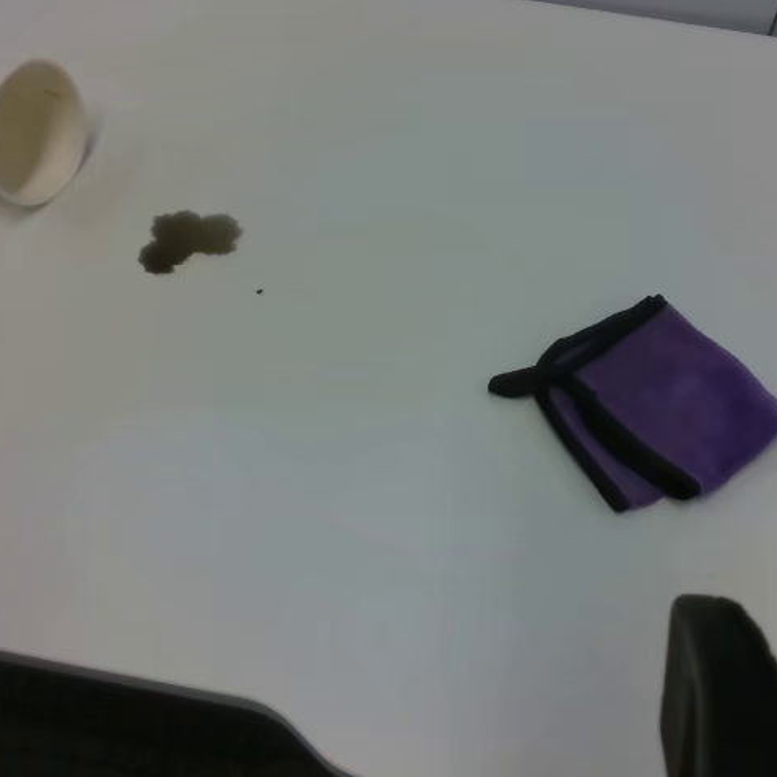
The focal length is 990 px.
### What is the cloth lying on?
A white surface

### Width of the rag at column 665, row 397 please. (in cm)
The rag at column 665, row 397 measures 11.8 centimetres across.

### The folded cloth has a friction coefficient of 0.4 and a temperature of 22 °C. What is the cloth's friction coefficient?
0.4

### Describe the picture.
A folded purple cloth with black edging lies on a white surface, with a brown stain and a tipped white cup-like container to the left.

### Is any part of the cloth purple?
Yes

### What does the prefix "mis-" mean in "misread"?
It means wrongly or badly.

